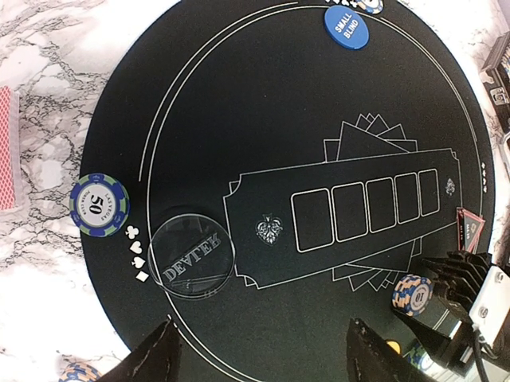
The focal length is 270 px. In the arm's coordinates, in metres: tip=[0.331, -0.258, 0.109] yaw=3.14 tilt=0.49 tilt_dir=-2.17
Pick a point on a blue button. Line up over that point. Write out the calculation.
Blue button: at (346, 25)
Where the gripper would land: (223, 267)
Offset right in the image ≈ 0.114 m
Offset up in the image ≈ 0.207 m
Image right, in the arm's axes = (cos(yaw), sin(yaw)) = (cos(3.14), sin(3.14)) = (-1.000, 0.002)
Image up, in the arm's axes = (-sin(yaw), cos(yaw)) = (-0.002, -1.000)
Move = offset right · image right + offset up · image up = 0.114 · (-1.000, 0.002) + 0.207 · (-0.002, -1.000) = (-0.114, -0.207) m
Goal = tip + move = (0.331, -0.258) + (-0.114, -0.207) = (0.217, -0.465) m
Length of the move = √((-0.114)² + (-0.207)²) = 0.236 m
Lined up to begin with (within 0.02 m)? 0.236 ≥ 0.02, so no
